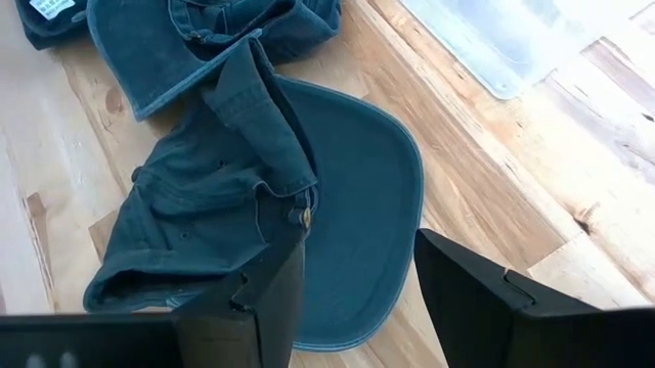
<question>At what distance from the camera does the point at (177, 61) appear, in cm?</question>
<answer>29.2 cm</answer>
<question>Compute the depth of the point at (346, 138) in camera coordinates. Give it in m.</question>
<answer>0.230 m</answer>
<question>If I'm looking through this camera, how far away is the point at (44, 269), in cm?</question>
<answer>27.3 cm</answer>
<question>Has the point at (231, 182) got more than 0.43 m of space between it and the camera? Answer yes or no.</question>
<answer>No</answer>
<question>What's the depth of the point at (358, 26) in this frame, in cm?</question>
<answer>28.5 cm</answer>
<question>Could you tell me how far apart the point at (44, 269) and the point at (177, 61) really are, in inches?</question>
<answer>8.2 in</answer>
